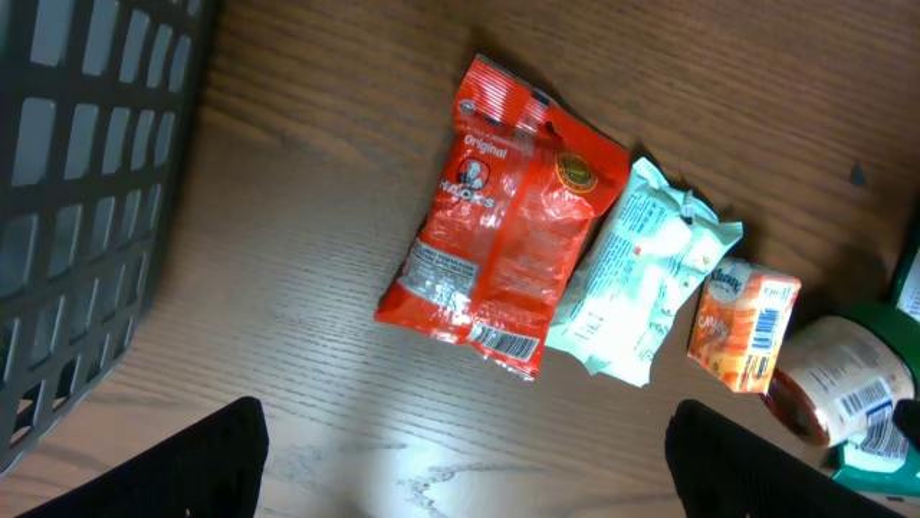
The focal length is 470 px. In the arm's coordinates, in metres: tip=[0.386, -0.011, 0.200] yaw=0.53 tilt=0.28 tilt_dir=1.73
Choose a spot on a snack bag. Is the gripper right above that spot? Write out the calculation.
Snack bag: at (535, 171)
Where the gripper would land: (429, 259)
Gap right in the image ≈ 0.058 m
Gap up in the image ≈ 0.049 m
Image right, in the arm's axes = (cos(yaw), sin(yaw)) = (cos(0.53), sin(0.53)) = (0.863, 0.506)
Image up, in the arm's axes = (-sin(yaw), cos(yaw)) = (-0.506, 0.863)
Move = gap right × image right + gap up × image up = 0.058 × (0.863, 0.506) + 0.049 × (-0.506, 0.863) = (0.025, 0.072) m
Target = tip + move = (0.386, -0.011) + (0.025, 0.072) = (0.411, 0.061) m
Length of the move = √(0.025² + 0.072²) = 0.076 m
Lined up (within 0.02 m)? 0.076 ≥ 0.02, so no
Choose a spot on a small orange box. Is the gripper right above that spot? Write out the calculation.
Small orange box: at (749, 294)
Where the gripper would land: (429, 259)
Gap right in the image ≈ 0.186 m
Gap up in the image ≈ -0.019 m
Image right, in the arm's axes = (cos(yaw), sin(yaw)) = (cos(0.53), sin(0.53)) = (0.863, 0.506)
Image up, in the arm's axes = (-sin(yaw), cos(yaw)) = (-0.506, 0.863)
Move = gap right × image right + gap up × image up = 0.186 × (0.863, 0.506) + (-0.019) × (-0.506, 0.863) = (0.170, 0.078) m
Target = tip + move = (0.386, -0.011) + (0.170, 0.078) = (0.556, 0.067) m
Length of the move = √(0.170² + 0.078²) = 0.187 m
Lined up (within 0.02 m)? 0.187 ≥ 0.02, so no
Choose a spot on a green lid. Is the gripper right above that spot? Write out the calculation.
Green lid: at (880, 317)
Where the gripper would land: (429, 259)
Gap right in the image ≈ 0.281 m
Gap up in the image ≈ -0.036 m
Image right, in the arm's axes = (cos(yaw), sin(yaw)) = (cos(0.53), sin(0.53)) = (0.863, 0.506)
Image up, in the arm's axes = (-sin(yaw), cos(yaw)) = (-0.506, 0.863)
Move = gap right × image right + gap up × image up = 0.281 × (0.863, 0.506) + (-0.036) × (-0.506, 0.863) = (0.261, 0.111) m
Target = tip + move = (0.386, -0.011) + (0.261, 0.111) = (0.647, 0.100) m
Length of the move = √(0.261² + 0.111²) = 0.284 m
Lined up (within 0.02 m)? 0.284 ≥ 0.02, so no
